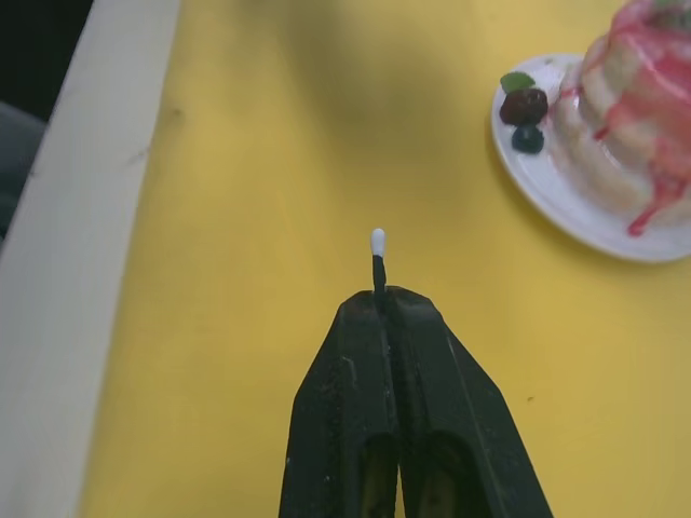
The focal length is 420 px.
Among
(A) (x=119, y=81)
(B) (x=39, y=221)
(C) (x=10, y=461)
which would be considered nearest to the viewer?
(C) (x=10, y=461)

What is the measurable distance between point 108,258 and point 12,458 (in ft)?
0.222

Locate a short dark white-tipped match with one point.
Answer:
(376, 256)

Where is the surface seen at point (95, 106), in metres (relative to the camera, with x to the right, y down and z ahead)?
(-0.112, -0.066, 0.185)

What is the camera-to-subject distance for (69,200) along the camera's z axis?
16.2 centimetres

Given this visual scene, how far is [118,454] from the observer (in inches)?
4.56

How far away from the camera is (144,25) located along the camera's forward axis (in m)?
0.213

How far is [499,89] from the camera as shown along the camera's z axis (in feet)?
0.684

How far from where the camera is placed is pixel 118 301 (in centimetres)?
13.7

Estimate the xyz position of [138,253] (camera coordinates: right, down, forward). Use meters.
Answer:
(-0.072, 0.000, 0.144)

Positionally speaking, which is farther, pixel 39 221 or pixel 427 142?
pixel 427 142

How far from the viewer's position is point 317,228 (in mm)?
161

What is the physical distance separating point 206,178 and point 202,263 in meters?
0.037

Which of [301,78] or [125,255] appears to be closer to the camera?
[125,255]

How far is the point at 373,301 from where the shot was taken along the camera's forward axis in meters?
0.086

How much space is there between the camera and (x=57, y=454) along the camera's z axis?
12.2 centimetres

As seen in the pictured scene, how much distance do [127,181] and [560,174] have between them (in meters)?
0.184

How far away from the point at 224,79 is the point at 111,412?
0.142 meters
